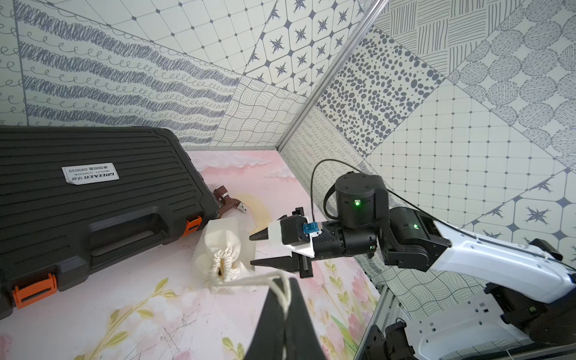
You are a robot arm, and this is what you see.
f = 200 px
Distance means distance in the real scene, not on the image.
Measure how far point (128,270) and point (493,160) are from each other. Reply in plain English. Around 93.9 cm.
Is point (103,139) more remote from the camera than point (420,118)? nope
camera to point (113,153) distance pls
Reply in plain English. Somewhere near 41.5 cm.
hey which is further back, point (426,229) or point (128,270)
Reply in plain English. Looks like point (128,270).
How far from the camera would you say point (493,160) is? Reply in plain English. Maybe 58.1 cm.
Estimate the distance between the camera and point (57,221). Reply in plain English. Depth: 29.7 cm.
